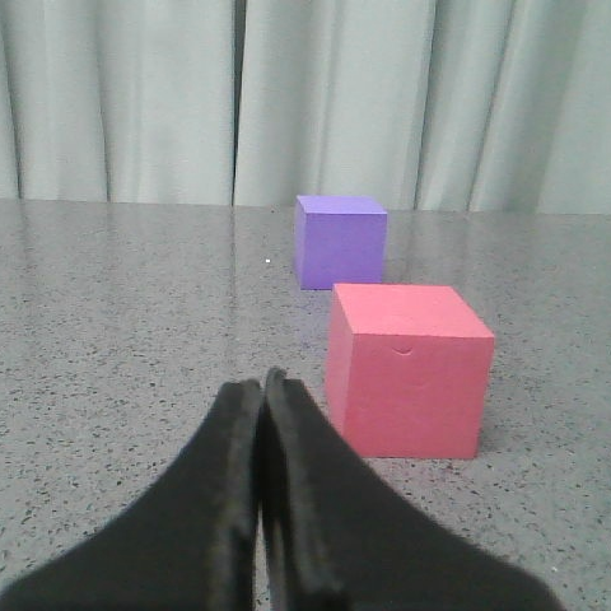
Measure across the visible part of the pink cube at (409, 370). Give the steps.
Real span ~ 8.0 cm
Endpoints: (406, 456), (412, 285)
Span in the image = sqrt((412 - 406)**2 + (456 - 285)**2) = 171 px
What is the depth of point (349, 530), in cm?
6.9
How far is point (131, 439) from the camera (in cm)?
28.1
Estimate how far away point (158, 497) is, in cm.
7.7
